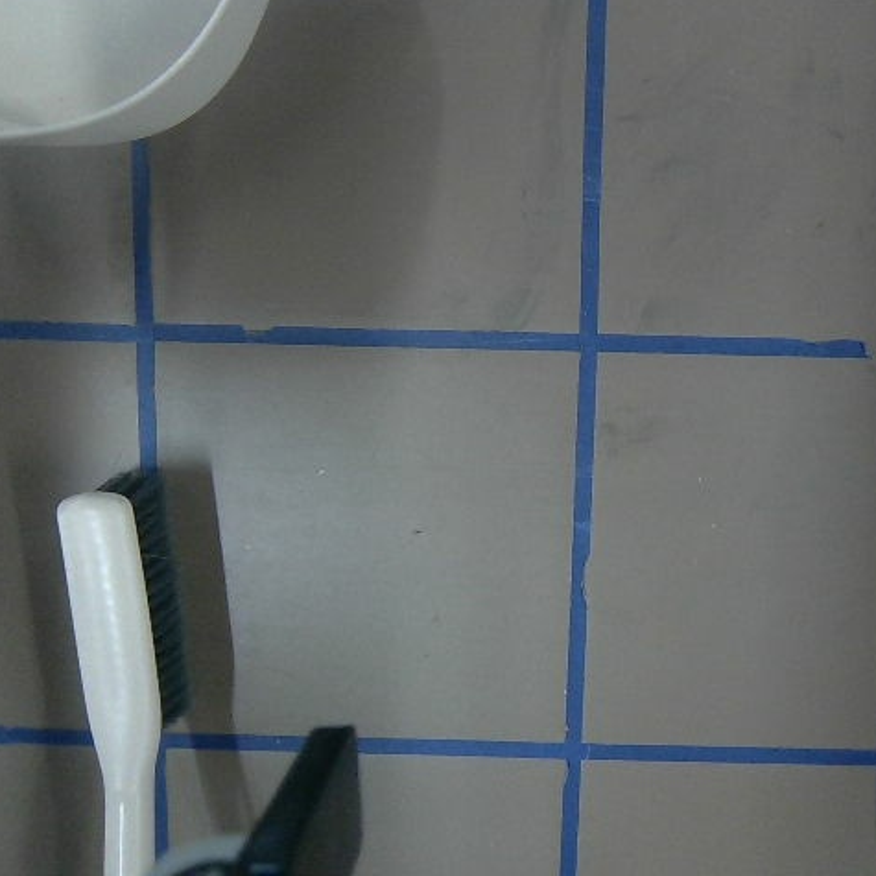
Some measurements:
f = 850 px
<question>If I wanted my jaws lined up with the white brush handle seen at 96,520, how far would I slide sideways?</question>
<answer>Left: 24.1 centimeters.</answer>
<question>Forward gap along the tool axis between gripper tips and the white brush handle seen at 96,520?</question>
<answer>Approximately 26.6 centimeters.</answer>
